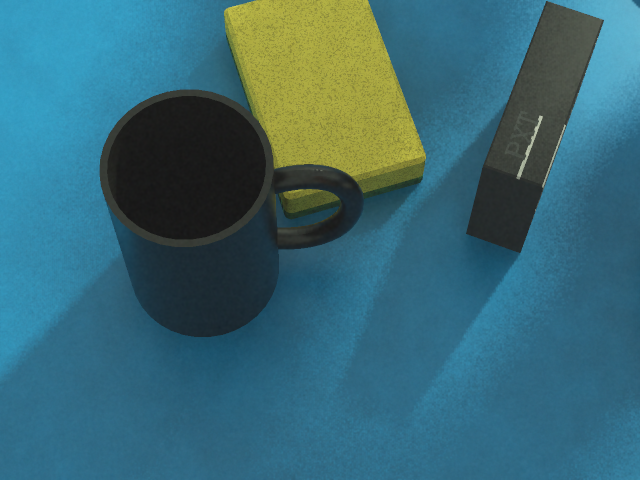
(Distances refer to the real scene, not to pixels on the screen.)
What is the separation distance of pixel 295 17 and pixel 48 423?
21.6 cm

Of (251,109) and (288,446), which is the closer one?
(288,446)

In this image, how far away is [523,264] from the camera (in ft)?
2.214

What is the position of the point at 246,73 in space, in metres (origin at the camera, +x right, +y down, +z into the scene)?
(-0.034, -0.076, 0.683)

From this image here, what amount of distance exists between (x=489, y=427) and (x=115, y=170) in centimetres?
19.6

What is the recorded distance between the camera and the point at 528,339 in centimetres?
66.1

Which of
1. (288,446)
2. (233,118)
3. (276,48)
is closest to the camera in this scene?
(233,118)

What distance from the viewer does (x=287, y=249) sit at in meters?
0.651

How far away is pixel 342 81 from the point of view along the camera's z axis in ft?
2.235

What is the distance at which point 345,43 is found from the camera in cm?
68.9

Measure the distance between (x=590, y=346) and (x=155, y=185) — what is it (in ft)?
0.668

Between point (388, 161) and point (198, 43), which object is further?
point (198, 43)

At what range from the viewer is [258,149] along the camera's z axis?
0.594 m

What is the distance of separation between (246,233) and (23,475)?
15.5cm

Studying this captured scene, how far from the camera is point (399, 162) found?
666 millimetres

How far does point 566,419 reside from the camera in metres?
0.648

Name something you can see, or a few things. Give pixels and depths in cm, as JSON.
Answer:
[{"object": "box", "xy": [533, 126], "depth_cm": 61.9}]

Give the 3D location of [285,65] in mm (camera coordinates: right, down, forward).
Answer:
(-16, -80, 684)
